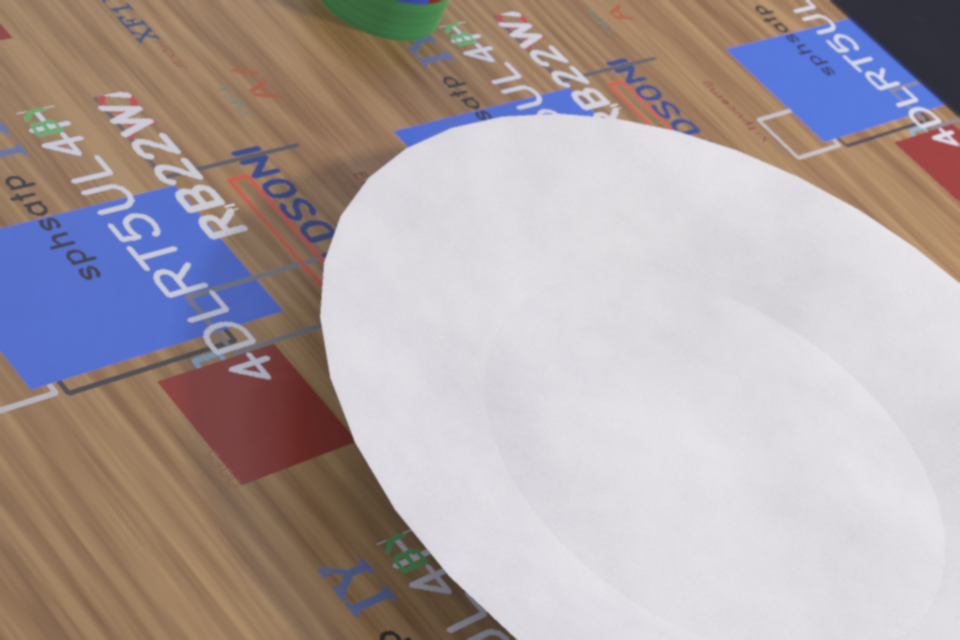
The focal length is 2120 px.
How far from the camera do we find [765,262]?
25.56 inches

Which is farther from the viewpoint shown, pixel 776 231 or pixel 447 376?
pixel 776 231

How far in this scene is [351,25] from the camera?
674 mm

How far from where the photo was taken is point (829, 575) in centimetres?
56.5

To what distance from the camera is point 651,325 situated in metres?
0.614

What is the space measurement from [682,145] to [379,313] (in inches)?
5.81

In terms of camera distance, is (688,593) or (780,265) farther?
(780,265)

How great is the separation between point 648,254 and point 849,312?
66 millimetres

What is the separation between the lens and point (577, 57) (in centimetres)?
71.2

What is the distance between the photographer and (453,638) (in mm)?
504

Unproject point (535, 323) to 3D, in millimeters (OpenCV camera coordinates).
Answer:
(16, 1, 595)

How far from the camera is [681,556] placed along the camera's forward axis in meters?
0.549

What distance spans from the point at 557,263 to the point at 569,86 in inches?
4.01

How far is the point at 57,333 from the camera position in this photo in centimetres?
52.7

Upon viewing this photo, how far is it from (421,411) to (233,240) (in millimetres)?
79

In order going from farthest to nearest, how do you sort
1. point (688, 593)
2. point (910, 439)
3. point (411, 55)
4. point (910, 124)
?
1. point (910, 124)
2. point (411, 55)
3. point (910, 439)
4. point (688, 593)

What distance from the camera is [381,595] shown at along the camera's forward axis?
0.505 metres

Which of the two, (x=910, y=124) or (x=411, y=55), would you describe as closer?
(x=411, y=55)

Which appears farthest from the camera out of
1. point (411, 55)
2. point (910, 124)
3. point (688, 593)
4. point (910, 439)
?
point (910, 124)

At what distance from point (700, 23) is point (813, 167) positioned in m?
0.076

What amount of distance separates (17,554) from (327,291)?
0.113 m

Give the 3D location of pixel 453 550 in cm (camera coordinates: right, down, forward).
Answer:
(-0.6, 5.4, 49.7)

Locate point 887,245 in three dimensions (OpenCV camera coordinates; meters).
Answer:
(0.128, -0.023, 0.663)
